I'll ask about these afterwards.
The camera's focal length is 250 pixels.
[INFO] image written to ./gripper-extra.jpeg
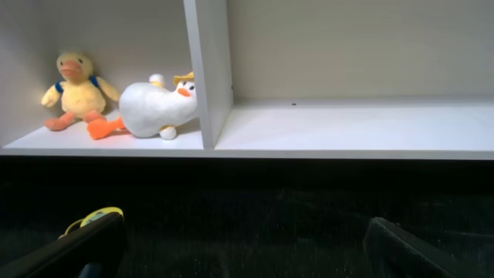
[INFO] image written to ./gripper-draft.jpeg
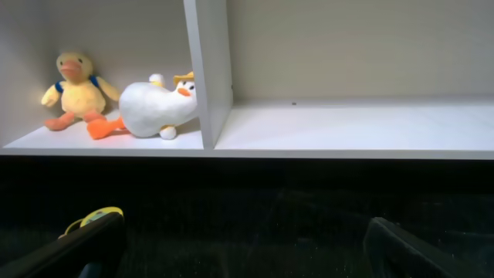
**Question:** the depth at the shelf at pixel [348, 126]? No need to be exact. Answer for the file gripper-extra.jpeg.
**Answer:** 355 millimetres.

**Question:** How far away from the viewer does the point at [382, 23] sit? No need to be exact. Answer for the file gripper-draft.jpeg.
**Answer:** 388 millimetres.

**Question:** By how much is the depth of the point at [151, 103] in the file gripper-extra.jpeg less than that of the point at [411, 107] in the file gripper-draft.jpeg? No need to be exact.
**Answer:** 66 millimetres.

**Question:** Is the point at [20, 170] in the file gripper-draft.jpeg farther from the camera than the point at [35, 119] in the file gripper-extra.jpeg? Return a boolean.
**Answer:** True

